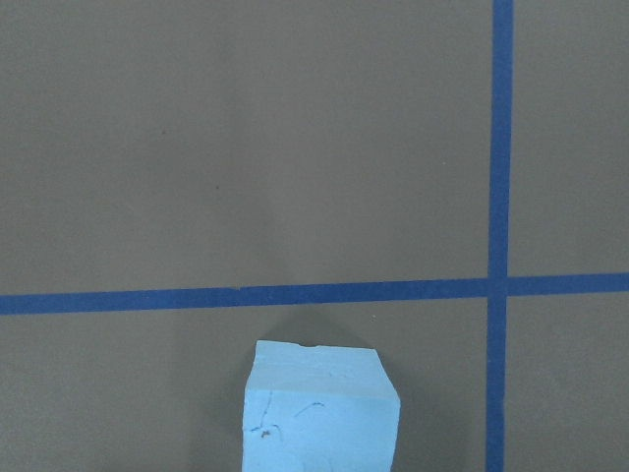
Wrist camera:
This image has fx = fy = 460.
Question: Depth of the surface at (587, 58) from the viewer? Give it in inches. Leave out the unit.
Answer: 8.8

Question: Compute the depth of the surface at (203, 78) in camera coordinates. Give it in inches. Leave out the unit.
Answer: 8.6

Question: Looking at this photo, what's the depth of the surface at (475, 55)? Give it in inches. Leave out the unit.
Answer: 8.7

Question: Range to the surface at (232, 124)? Give it in inches. Leave out the unit.
Answer: 8.7

Question: Let me know the depth of the surface at (433, 144). Give it in inches. Leave out the unit.
Answer: 8.8

Question: Q: distance between the surface at (203, 78) and the surface at (207, 112)? Give it in inches. Leave out the unit.
Answer: 0.6

Question: what is distance of the surface at (207, 112) to the camera
Give it in inches. Leave out the unit.
Answer: 8.6

